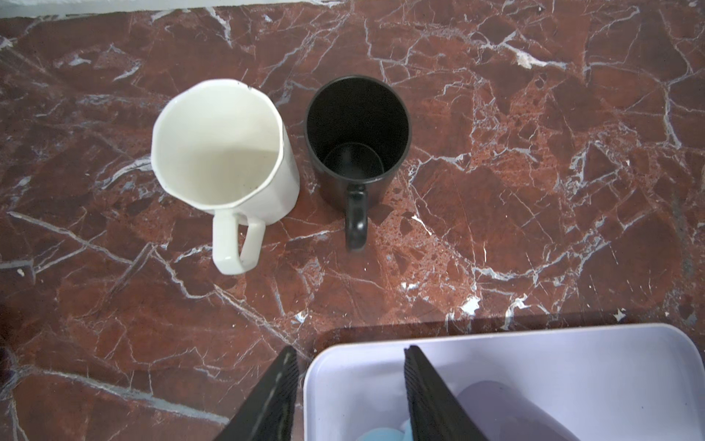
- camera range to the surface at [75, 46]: 12 in
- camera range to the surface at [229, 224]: 6 in
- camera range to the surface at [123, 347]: 9 in
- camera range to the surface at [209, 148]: 8 in
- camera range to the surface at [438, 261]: 10 in
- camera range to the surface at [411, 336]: 10 in
